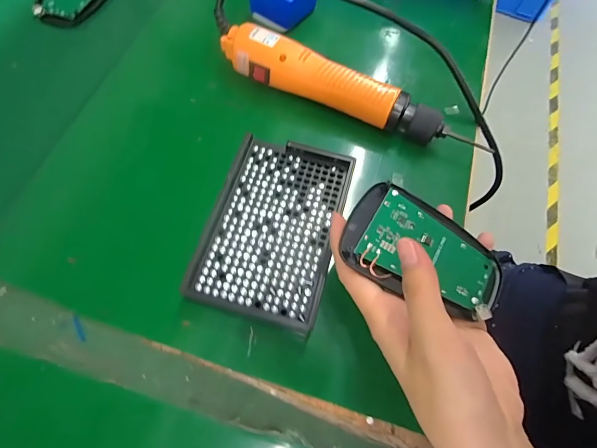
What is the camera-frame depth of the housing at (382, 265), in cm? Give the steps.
Edges: (350, 212), (496, 301)
Physical span parallel to the image plane ≈ 10.2 cm
Span in the image = √((496 − 350)² + (301 − 212)²) = 171 px
Focal length ≈ 360 px
Depth = focal length × physical span / span in the image = 360 × 10.2 / 171 = 21.5 cm
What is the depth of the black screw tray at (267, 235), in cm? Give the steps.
Edges: (300, 144), (245, 315)
Physical span parallel to the image plane ≈ 13.1 cm
Span in the image = √((300 − 245)² + (315 − 144)²) = 180 px
Depth = focal length × physical span / span in the image = 360 × 13.1 / 180 = 26.2 cm
